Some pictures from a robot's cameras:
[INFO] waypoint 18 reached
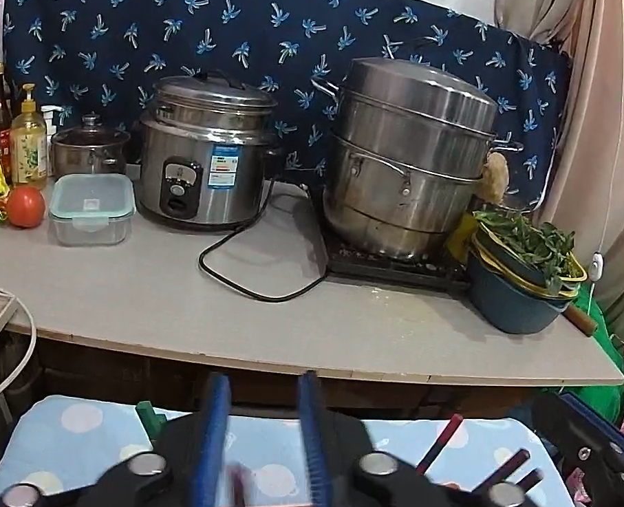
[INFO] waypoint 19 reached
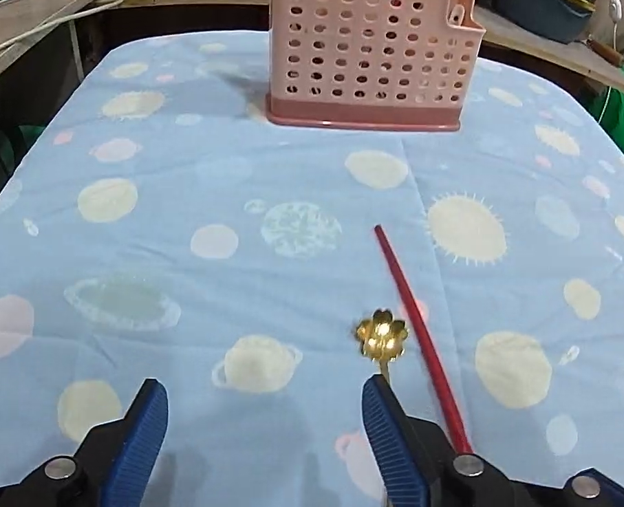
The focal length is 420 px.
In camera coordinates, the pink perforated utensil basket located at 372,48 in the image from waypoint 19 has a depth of 30.9 cm.
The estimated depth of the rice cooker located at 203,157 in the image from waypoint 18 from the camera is 67.5 cm.
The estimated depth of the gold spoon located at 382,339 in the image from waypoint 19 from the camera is 21.8 cm.
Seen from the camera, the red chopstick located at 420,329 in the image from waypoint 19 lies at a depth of 22.8 cm.
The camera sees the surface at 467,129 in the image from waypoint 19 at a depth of 38.4 cm.
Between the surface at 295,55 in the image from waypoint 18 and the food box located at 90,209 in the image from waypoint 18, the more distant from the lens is the surface at 295,55 in the image from waypoint 18.
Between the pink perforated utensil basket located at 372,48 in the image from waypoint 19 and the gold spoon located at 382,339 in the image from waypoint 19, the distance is 22.9 cm.
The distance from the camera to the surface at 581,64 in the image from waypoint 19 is 61.4 cm.
